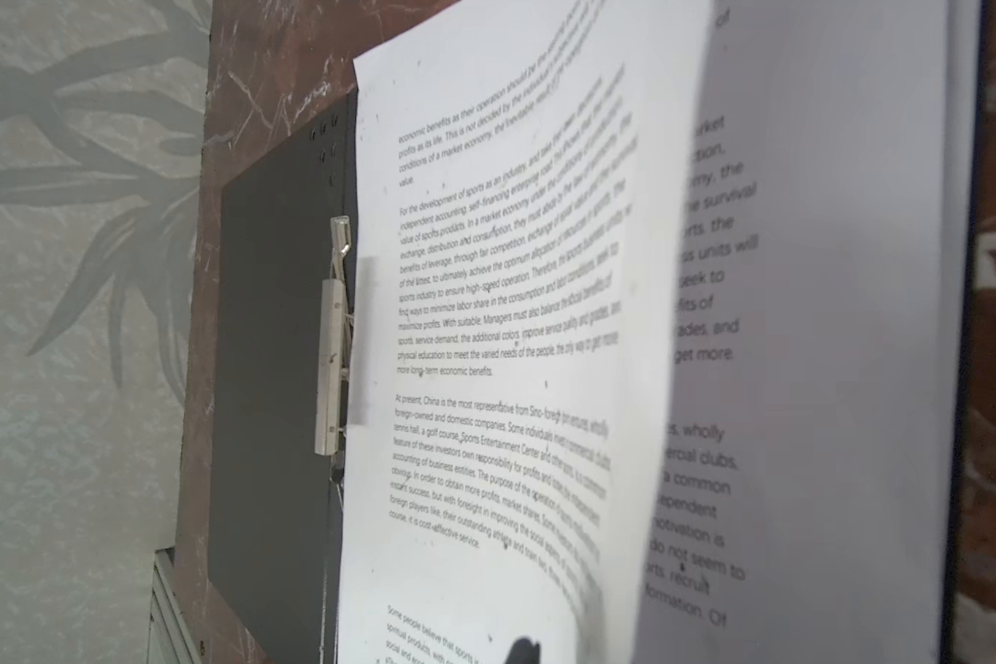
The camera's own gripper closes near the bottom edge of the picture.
The vertical component of the sheet located at (528,106)'s offset from the gripper axis, in the wrist image, is 8.9 cm up.
Measured sideways from the fingers, the position of the sheet located at (528,106) is 0.8 cm left.
The image puts the sheet located at (528,106) at a depth of 16.1 cm.
